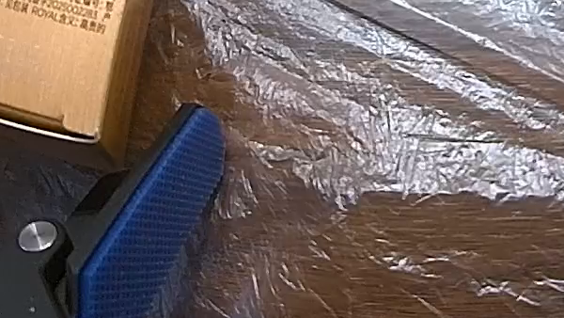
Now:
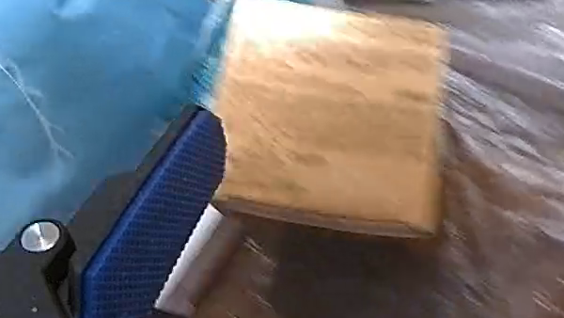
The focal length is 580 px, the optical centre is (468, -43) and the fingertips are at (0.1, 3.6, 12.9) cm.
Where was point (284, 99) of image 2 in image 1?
out of view
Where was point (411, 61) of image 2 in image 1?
out of view
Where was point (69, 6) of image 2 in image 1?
out of view
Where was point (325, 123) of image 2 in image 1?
out of view
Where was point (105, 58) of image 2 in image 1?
out of view
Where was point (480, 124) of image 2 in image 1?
[228, 15]
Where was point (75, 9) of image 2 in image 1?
out of view
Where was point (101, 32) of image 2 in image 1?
out of view
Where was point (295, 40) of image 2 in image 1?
out of view
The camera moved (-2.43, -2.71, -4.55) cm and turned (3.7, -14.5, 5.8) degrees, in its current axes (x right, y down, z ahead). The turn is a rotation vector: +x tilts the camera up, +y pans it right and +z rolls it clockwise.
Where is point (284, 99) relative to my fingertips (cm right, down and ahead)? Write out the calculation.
Match in image 1: out of view, so can't triangulate
Estimated depth ≈ 13.7 cm
Right of the camera ≈ -4.6 cm
Down from the camera ≈ 3.5 cm
From the fingertips = (right, down, depth) - fingertips = (-4.6, 3.5, 13.7) - (0.1, 3.6, 12.9) = (-4.7, -0.1, 0.8) cm
Is that point where the fingertips would close? maybe
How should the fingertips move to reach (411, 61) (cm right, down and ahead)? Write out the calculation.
Match in image 1: out of view, so can't triangulate
Estimated depth ≈ 14.6 cm
Right of the camera = (x - centre x) · depth / focal length = (411 - 468) · 14.6 / 580 = -1.4 cm
Down from the camera = (y - centre y) · depth / focal length = (61 - (-43)) · 14.6 / 580 = 2.6 cm
From the fingertips = (right, down, depth) - fingertips = (-1.4, 2.6, 14.6) - (0.1, 3.6, 12.9) = (-1.5, -1.0, 1.7) cm
Is that point where the fingertips would close? no
